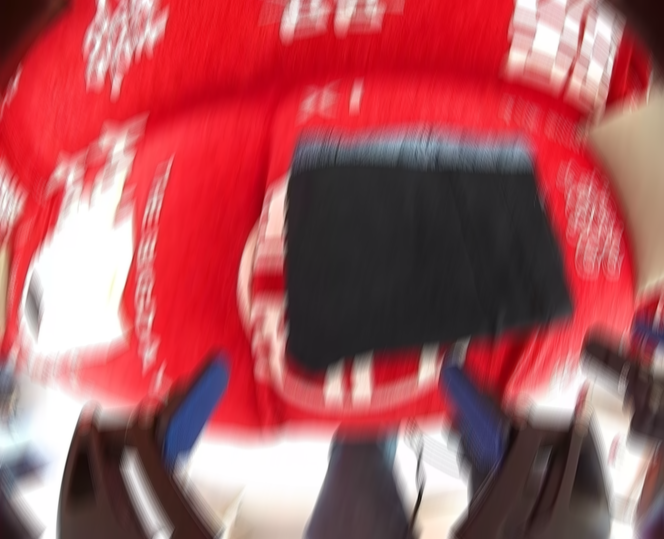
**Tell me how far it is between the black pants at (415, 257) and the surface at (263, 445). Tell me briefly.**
My estimate is 0.898 metres.

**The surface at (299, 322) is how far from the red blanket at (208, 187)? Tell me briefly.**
The distance is about 0.234 metres.

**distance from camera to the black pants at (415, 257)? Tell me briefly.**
0.184 metres or so.

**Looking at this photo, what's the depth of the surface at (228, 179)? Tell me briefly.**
Somewhere near 0.302 metres.

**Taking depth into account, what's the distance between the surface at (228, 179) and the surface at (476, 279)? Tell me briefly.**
The distance is about 0.307 metres.

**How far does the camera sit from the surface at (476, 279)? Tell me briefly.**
Looks like 0.176 metres.

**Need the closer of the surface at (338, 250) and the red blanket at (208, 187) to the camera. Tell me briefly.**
The surface at (338, 250) is closest.

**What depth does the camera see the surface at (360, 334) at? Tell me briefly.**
0.182 metres, roughly.

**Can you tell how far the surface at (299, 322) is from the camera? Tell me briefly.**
Estimated at 0.191 metres.

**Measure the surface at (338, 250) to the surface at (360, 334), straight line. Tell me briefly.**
I get 0.063 metres.

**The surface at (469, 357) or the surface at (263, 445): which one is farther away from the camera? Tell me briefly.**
It would be the surface at (263, 445).

